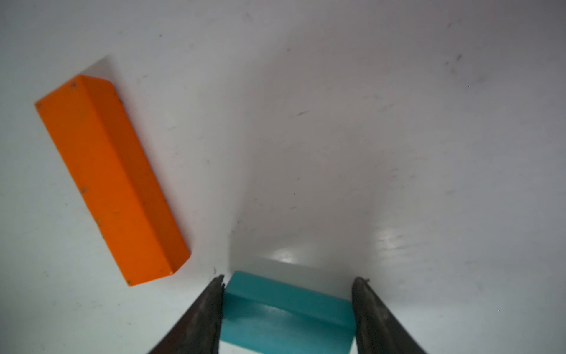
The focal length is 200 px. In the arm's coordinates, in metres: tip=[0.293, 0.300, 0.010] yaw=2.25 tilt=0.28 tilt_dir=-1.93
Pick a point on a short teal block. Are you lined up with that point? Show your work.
Short teal block: at (284, 316)
Going straight down, the gripper lands at: (283, 290)
Error right in the picture ≈ 0.002 m
Error up in the picture ≈ 0.000 m
Picture right, in the arm's axes = (cos(yaw), sin(yaw)) = (cos(2.25), sin(2.25)) = (-0.628, 0.778)
Picture up, in the arm's axes = (-sin(yaw), cos(yaw)) = (-0.778, -0.628)
Move = error right × picture right + error up × picture up = 0.002 × (-0.628, 0.778) + 0.000 × (-0.778, -0.628) = (-0.001, 0.002) m
New position = tip + move = (0.293, 0.300) + (-0.001, 0.002) = (0.292, 0.302) m
Length of the move = √((-0.001)² + 0.002²) = 0.002 m
Lined up (within 0.02 m)? 0.002 < 0.02, so yes
